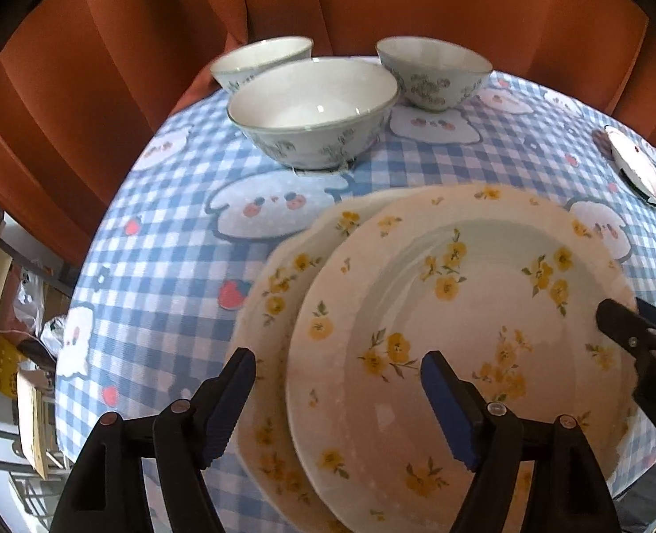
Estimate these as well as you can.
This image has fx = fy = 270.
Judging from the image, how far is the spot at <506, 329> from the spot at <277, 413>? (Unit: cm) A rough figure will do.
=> 13 cm
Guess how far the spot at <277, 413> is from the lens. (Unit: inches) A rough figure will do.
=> 4 in
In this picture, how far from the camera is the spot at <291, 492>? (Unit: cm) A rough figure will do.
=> 9 cm
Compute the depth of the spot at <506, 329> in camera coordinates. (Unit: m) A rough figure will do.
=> 0.12 m
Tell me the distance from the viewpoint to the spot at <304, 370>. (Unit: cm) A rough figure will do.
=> 10 cm
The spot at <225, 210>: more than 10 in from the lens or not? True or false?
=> False
